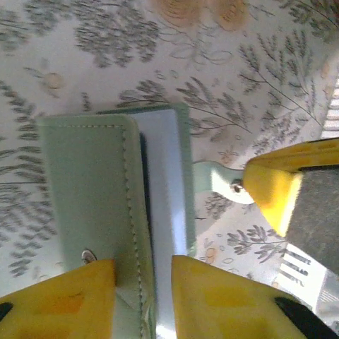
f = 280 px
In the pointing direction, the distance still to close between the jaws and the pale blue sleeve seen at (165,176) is seven centimetres.
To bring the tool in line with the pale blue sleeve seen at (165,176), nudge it right.
